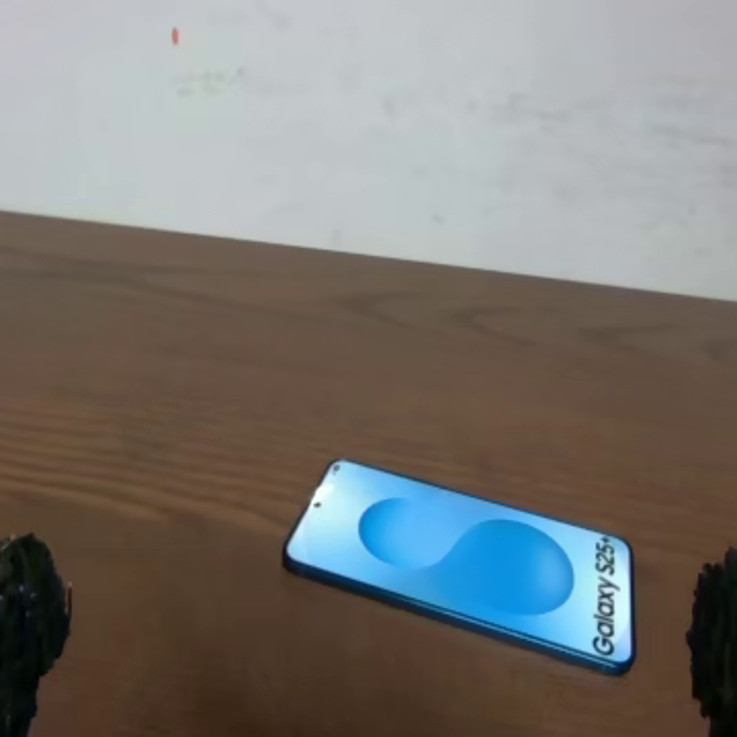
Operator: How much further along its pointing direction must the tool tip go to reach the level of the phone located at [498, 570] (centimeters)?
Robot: 16.5 centimeters.
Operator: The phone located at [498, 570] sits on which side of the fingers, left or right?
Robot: Right.
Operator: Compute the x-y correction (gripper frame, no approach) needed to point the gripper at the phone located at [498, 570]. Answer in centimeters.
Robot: 5.6 centimeters to the right and 14.7 centimeters down.
